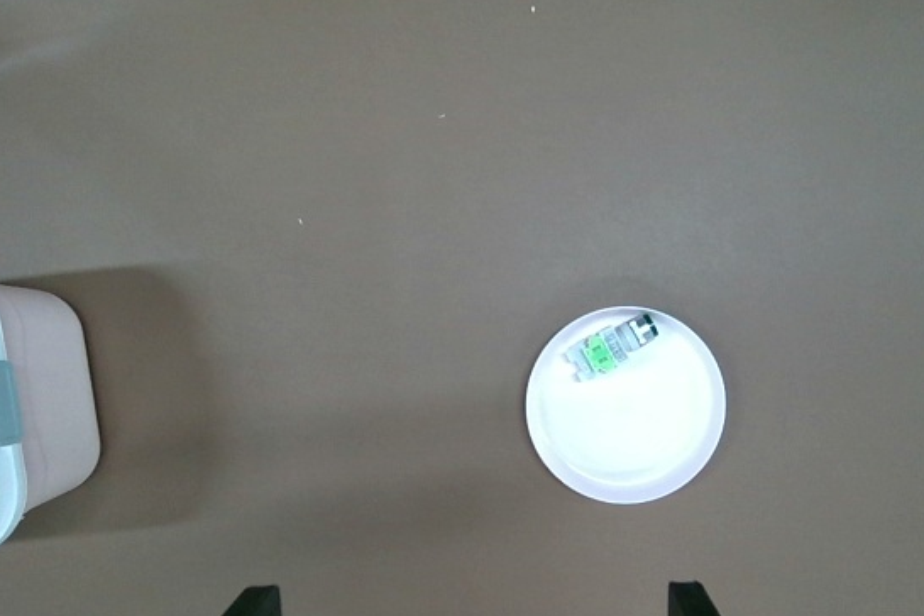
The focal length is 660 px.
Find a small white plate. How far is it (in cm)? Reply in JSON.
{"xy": [628, 435], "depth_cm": 62.3}
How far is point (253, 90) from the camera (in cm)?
61.7
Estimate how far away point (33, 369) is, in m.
0.538
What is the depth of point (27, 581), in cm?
66.0
